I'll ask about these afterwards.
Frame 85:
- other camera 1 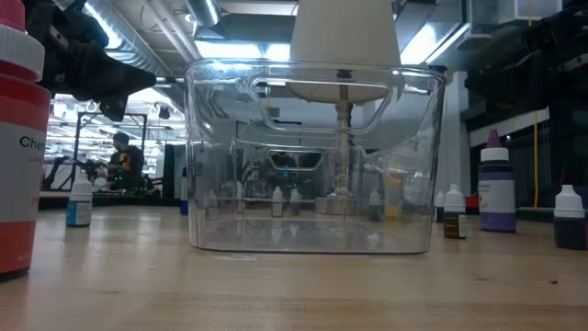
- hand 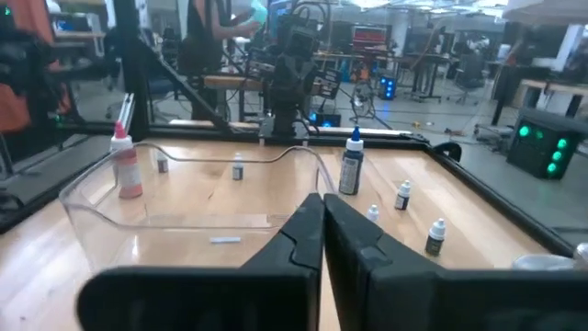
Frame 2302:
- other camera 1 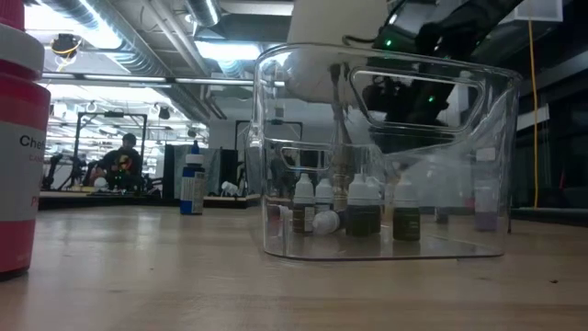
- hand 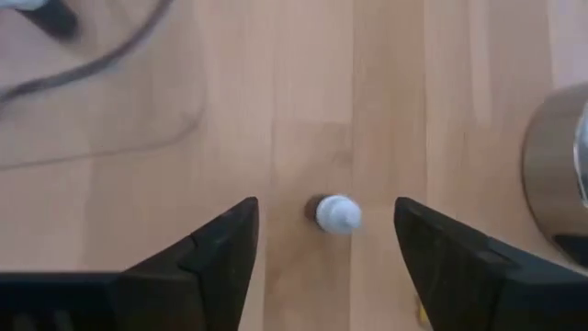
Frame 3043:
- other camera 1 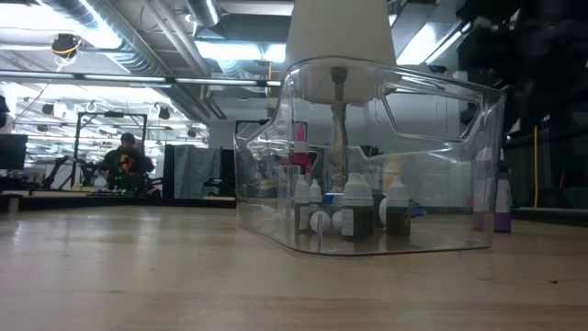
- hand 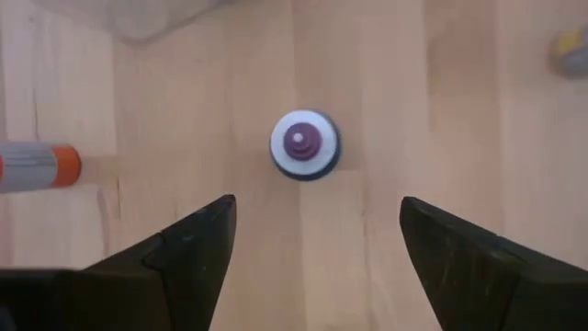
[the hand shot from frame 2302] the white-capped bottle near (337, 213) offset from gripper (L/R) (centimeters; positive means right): 1.1
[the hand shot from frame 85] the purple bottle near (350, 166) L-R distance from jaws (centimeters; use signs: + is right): 8.4
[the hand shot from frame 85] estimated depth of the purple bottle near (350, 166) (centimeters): 49.8
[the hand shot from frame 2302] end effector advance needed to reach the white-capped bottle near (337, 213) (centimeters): 3.4
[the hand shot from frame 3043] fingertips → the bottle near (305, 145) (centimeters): 2.7
